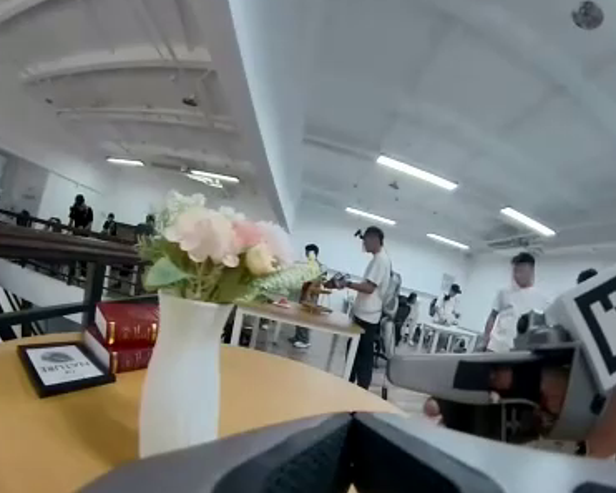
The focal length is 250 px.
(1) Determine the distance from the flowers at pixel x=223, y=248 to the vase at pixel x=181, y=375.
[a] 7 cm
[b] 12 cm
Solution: b
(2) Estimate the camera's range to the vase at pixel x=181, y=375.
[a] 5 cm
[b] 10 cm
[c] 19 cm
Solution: c
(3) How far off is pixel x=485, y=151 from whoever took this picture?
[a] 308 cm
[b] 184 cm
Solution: a
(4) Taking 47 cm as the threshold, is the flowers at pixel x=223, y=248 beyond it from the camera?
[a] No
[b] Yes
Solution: a
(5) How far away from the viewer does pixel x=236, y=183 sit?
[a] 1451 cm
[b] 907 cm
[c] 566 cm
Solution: c
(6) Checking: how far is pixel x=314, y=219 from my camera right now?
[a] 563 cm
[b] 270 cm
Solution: a
